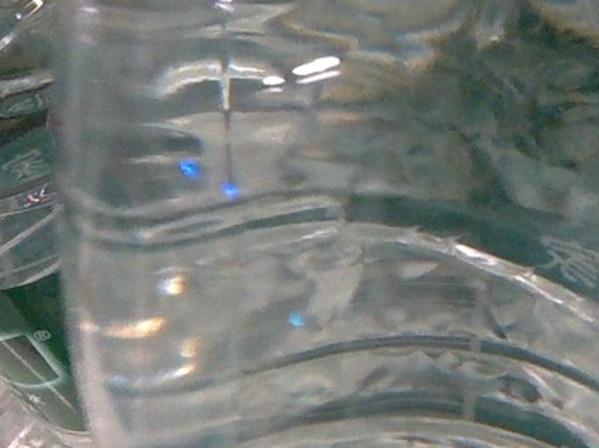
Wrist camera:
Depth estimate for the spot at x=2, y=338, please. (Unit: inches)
approx. 5 inches

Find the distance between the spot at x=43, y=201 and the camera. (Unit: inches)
approx. 5 inches

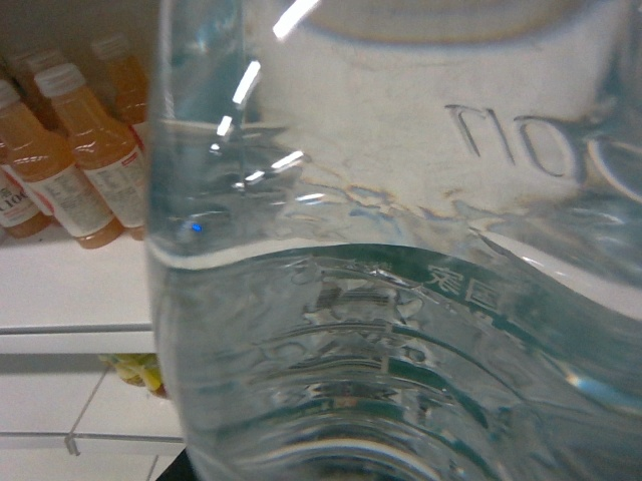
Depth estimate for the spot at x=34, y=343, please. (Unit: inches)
approx. 17 inches

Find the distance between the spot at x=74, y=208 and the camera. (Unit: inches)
approx. 18 inches

